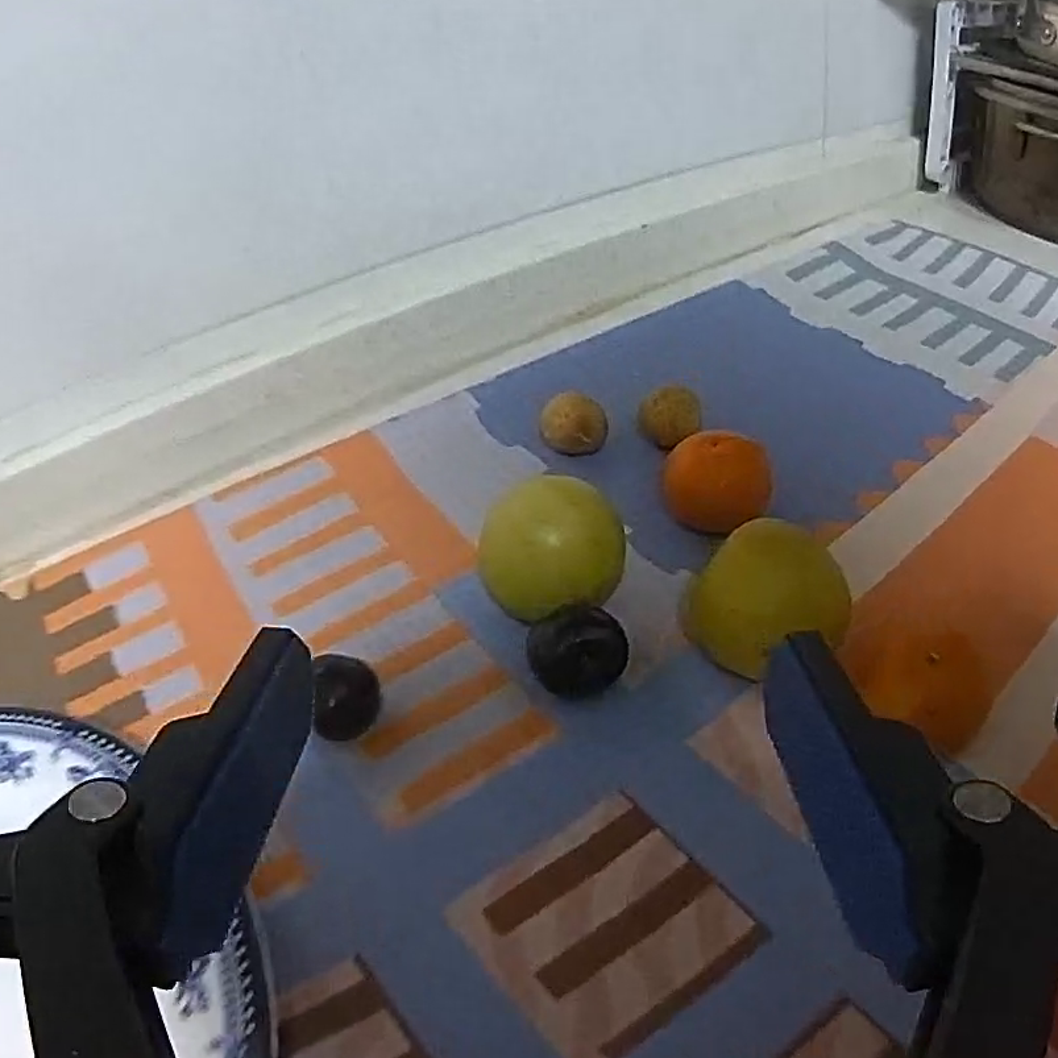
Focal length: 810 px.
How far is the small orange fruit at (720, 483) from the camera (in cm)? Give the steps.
Physical size ≈ 4.0 cm
Edge pixels: (662, 483), (771, 483)
Size in the image = 771 - 662 = 109 px
Depth = focal length · physical size / size in the image = 810 · 4.0 / 109 = 29.7 cm
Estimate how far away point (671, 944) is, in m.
0.17
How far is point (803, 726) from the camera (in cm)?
9.6
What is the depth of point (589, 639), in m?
0.23
